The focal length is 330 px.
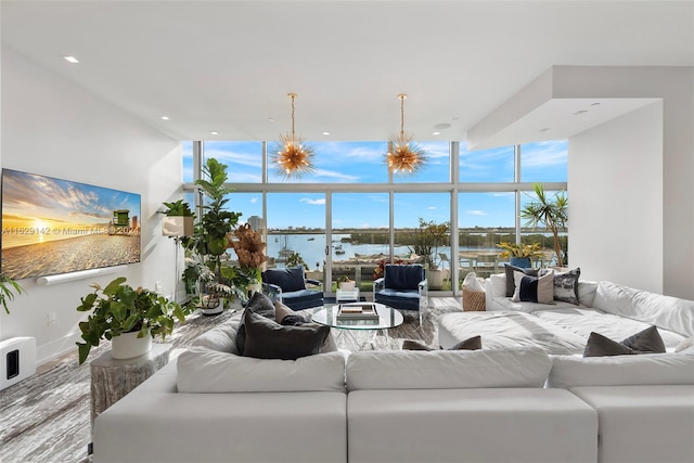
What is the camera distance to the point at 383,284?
17.8ft

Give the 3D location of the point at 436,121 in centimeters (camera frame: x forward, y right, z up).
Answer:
(477, 128, 157)

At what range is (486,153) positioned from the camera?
21.5ft

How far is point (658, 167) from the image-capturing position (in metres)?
3.51

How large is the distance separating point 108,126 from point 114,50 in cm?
157

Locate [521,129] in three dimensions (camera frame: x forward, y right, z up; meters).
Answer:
(4.27, 2.23, 1.30)

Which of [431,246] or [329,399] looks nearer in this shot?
[329,399]

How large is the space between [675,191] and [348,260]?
15.5 ft

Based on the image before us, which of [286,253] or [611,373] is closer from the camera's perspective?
[611,373]

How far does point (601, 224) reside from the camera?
14.5ft

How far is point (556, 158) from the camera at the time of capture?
6.38 metres

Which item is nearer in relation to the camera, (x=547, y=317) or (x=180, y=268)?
(x=547, y=317)

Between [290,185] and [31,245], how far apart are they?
399cm

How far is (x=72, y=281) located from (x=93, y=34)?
254cm

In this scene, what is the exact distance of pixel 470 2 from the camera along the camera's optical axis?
7.68 feet

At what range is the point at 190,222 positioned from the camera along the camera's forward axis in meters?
5.29

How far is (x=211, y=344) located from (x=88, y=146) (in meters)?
3.44

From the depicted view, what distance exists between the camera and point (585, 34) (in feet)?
8.96

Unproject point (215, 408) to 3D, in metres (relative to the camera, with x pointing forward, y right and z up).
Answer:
(1.35, -0.53, -0.71)

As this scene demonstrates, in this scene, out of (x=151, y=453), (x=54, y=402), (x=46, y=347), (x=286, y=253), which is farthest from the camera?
(x=286, y=253)

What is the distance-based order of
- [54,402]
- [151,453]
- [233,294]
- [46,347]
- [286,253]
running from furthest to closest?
[286,253] > [233,294] > [46,347] > [54,402] > [151,453]

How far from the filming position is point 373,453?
1312 mm

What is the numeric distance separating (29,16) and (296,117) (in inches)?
106
